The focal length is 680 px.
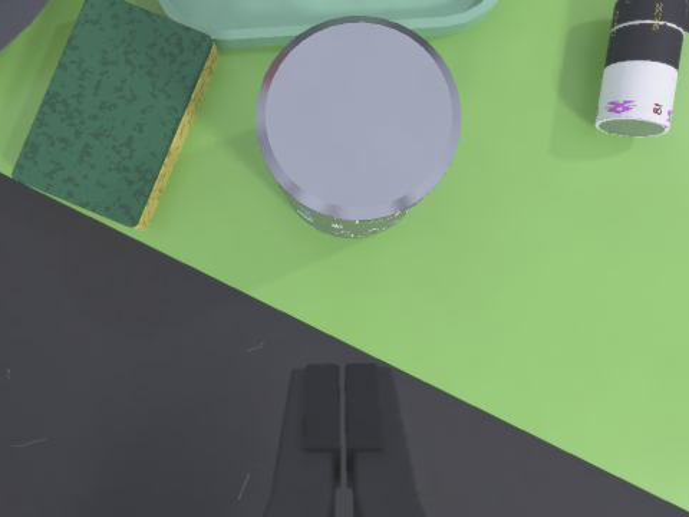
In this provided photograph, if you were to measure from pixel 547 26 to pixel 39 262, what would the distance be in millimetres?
289

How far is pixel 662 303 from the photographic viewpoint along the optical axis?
0.35 meters

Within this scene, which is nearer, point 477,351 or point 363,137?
point 363,137

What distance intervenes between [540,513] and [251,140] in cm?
24.0

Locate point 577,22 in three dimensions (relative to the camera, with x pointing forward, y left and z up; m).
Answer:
(0.355, -0.120, 0.121)

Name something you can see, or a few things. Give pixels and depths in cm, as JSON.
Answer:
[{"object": "sponge", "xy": [116, 111], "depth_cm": 32.5}, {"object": "battery", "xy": [642, 66], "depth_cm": 32.2}, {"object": "can", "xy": [358, 124], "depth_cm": 24.1}]

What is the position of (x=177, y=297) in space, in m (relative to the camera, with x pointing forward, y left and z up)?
(0.349, 0.086, -0.020)

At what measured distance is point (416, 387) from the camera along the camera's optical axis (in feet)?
1.15

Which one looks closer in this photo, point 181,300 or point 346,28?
point 346,28

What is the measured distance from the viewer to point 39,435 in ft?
1.13

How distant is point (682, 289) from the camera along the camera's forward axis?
35.1 cm

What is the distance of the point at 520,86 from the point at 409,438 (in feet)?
0.62

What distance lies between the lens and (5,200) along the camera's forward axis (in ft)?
1.15

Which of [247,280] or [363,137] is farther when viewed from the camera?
[247,280]

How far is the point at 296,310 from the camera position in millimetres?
348

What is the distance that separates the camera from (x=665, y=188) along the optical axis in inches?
13.87

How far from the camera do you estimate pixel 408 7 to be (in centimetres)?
35.1

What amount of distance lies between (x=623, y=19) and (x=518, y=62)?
0.168 feet
